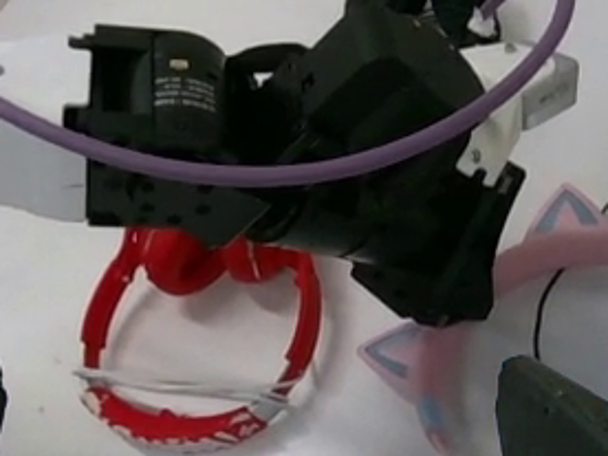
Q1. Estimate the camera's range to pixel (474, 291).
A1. 48.9 cm

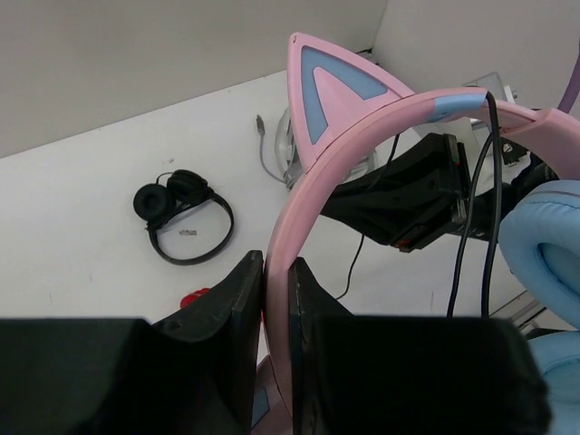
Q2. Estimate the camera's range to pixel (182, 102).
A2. 78.9 cm

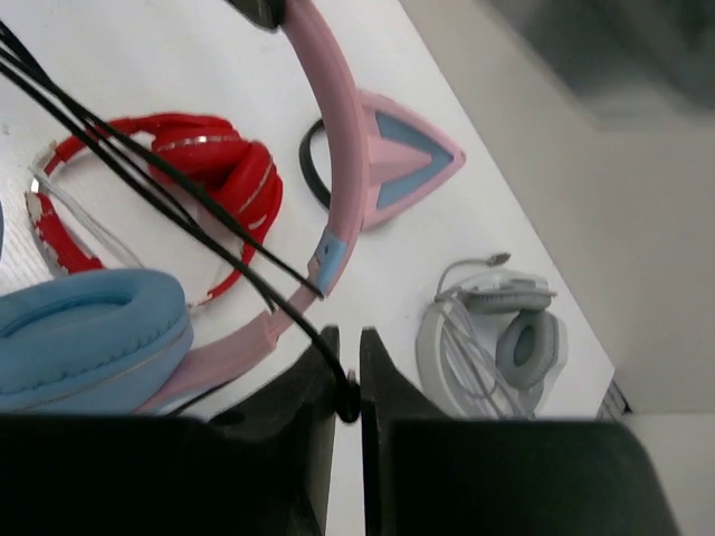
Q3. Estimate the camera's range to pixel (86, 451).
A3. 3.1 cm

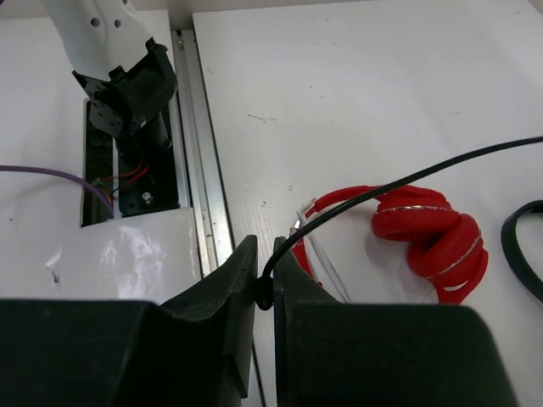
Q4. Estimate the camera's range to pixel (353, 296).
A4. 37.0 cm

